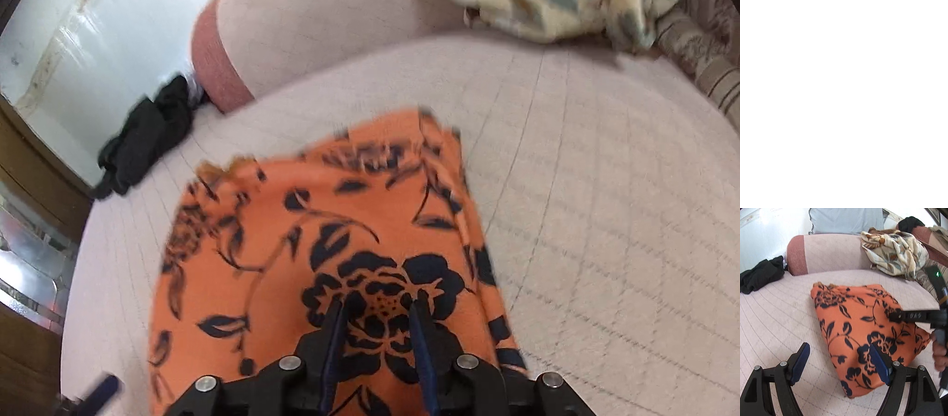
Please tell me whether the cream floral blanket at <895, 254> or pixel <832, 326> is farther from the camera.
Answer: I think the cream floral blanket at <895, 254>.
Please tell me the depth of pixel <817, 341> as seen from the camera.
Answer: Pixel <817, 341> sits about 19 cm away.
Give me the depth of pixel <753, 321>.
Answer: 20 cm or so.
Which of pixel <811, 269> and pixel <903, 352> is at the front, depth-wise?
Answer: The nearer one is pixel <903, 352>.
